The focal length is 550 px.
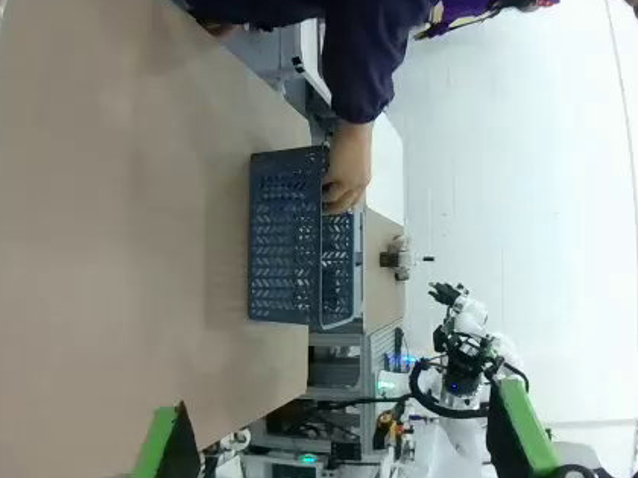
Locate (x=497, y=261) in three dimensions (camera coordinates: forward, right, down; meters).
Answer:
(4.156, 1.401, 0.175)

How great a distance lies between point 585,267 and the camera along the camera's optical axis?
3887mm

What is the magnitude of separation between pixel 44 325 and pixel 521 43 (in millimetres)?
4569

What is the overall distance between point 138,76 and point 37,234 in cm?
24.1

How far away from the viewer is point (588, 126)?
3.96 metres

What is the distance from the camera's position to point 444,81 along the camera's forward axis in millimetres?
4435

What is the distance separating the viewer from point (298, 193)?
0.85 meters

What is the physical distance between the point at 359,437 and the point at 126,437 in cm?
249.5

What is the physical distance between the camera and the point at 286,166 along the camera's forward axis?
86.0 centimetres

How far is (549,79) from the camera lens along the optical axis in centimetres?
410.4

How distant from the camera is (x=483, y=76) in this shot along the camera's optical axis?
14.156 ft

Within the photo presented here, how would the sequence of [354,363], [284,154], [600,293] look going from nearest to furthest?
[284,154]
[354,363]
[600,293]

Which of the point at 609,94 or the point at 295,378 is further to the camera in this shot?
the point at 609,94

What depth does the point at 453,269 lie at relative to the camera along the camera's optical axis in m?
4.29

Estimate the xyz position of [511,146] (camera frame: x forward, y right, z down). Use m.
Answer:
(4.180, 1.536, -0.749)

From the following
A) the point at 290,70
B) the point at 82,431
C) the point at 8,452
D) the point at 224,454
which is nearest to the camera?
the point at 8,452

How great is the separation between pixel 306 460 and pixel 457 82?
126.34 inches

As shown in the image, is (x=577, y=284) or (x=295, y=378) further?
(x=577, y=284)

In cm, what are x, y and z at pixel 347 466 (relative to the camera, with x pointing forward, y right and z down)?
(291.7, 15.6, 128.5)

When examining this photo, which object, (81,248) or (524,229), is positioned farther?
(524,229)

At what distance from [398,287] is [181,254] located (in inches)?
111.58

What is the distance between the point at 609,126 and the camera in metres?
3.89

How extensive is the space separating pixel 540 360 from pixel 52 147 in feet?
13.54
